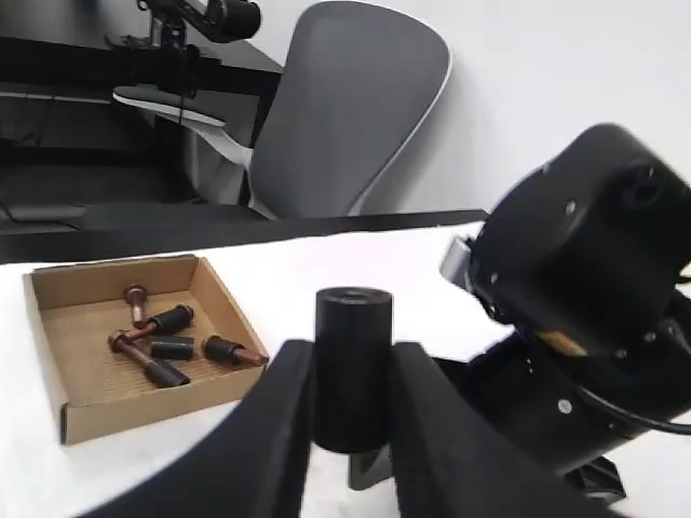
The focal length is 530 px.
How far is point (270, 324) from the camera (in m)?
0.529
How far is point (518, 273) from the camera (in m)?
0.190
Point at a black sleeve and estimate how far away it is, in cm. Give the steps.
Location: (353, 324)
Endpoints: (350, 454), (355, 287)
Apparent size = √((355 - 350)² + (454 - 287)²) = 167 px
Physical size ≈ 3.4 cm
Depth = focal length × physical size / apparent size = 530 × 3.4 / 167 = 10.8 cm
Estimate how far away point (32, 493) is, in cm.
32.9
